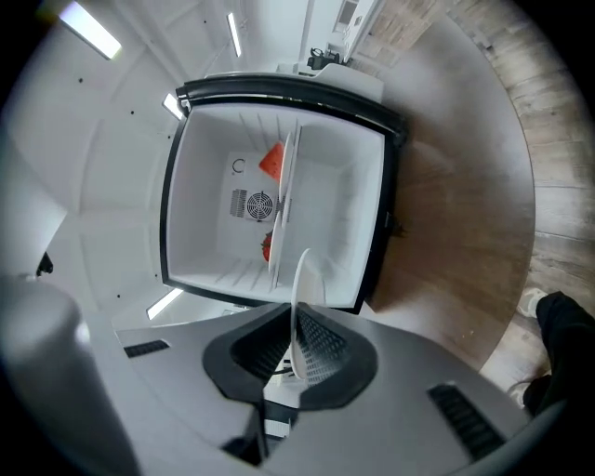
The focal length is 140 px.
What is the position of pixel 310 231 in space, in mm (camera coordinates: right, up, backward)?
(47, 18, -464)

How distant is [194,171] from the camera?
276 millimetres

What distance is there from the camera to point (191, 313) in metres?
2.924

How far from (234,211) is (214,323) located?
42.3 centimetres

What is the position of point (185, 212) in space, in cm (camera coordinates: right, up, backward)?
(-26.2, 5.6, -27.7)

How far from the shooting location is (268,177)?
428mm

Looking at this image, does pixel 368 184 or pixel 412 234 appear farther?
pixel 368 184

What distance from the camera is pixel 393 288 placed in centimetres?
23.5

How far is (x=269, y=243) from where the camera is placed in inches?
12.57

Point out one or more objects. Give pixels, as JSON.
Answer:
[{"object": "plate", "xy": [299, 288]}]

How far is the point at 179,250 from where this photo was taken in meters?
0.272

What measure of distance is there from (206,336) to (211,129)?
0.409m

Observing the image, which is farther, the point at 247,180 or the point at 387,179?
the point at 247,180

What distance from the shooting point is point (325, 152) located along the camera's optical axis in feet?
1.150

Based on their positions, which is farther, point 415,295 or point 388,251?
point 388,251

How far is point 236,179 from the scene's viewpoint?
0.419 meters

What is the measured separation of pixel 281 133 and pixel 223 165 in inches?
8.93

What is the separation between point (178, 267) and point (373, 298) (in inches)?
18.03
